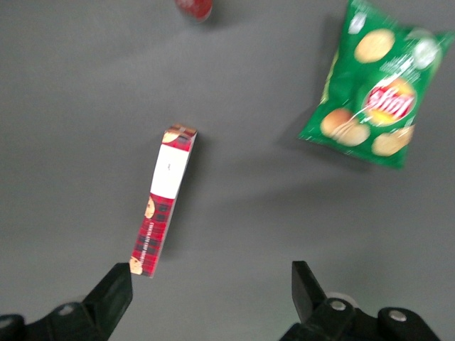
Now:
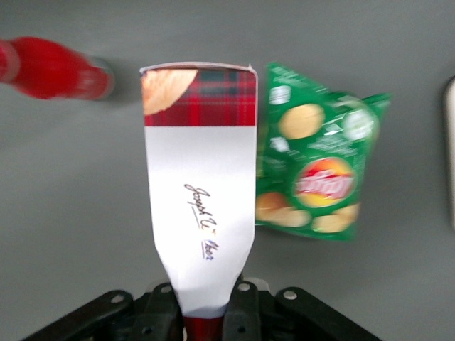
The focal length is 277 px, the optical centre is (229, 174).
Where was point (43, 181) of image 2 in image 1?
[132, 84]
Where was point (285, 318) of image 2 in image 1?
on the gripper
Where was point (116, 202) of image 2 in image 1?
[184, 111]
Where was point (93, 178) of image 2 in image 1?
[170, 88]
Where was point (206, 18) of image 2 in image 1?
out of view
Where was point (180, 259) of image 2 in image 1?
moved
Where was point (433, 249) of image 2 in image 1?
[432, 201]
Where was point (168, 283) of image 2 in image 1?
on the gripper
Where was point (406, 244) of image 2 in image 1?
[410, 193]
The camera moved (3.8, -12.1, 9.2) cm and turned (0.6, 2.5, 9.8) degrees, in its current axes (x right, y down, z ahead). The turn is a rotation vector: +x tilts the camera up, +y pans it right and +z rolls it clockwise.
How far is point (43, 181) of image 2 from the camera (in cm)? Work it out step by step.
In image 1: (132, 84)
Lens distortion: small
Without the rotation = (132, 84) rotated by (-0.6, -2.5, -9.8) degrees = (105, 105)
Parallax in y = 105 - 181 = -76 px
Pixels from centre = 105 - 174 = -69 px
Depth = (focal length × move down - pixels from centre × move ahead) / parallax = (277 × (-12.1) - (-69) × 9.2) / (-76) = (-3351.7 - (-634.8)) / (-76) = -2716.9 / (-76) = 35.7 cm
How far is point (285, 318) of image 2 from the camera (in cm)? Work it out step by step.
In image 1: it moves with the camera, so can't triangulate
Estimated depth ≈ 10.2 cm
